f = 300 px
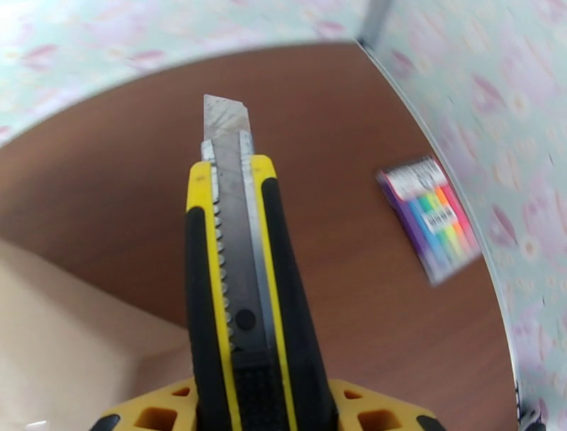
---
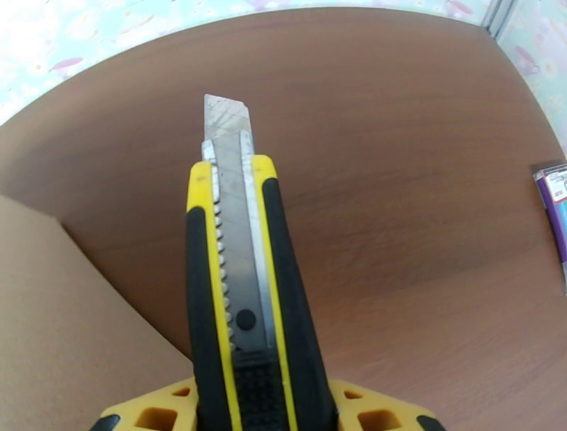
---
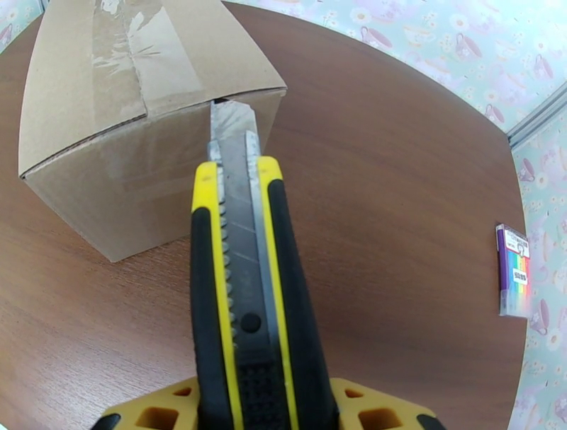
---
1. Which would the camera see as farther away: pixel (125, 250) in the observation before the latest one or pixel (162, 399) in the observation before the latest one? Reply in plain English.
Pixel (125, 250) in the observation before the latest one sits farther back.
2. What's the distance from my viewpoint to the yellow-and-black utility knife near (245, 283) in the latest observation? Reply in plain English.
The yellow-and-black utility knife near (245, 283) in the latest observation sits about 7.6 centimetres away.
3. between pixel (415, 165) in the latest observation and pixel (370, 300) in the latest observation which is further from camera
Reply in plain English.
Pixel (415, 165) in the latest observation is the farther one.
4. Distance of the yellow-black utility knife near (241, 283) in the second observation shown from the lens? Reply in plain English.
Roughly 8.0 centimetres.
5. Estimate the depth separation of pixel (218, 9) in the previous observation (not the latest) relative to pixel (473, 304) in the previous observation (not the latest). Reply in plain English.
About 11.5 centimetres further away.
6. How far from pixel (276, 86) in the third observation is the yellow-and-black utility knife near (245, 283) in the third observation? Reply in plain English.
About 8.2 centimetres.
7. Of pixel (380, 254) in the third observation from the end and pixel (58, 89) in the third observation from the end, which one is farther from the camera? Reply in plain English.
I think pixel (58, 89) in the third observation from the end.
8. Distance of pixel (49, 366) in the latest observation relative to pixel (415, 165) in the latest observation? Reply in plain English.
Roughly 47.4 centimetres in a straight line.
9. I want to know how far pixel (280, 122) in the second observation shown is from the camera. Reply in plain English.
It's about 24.3 centimetres away.
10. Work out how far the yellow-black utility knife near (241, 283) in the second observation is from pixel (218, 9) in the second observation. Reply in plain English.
About 40.4 centimetres, straight-line.
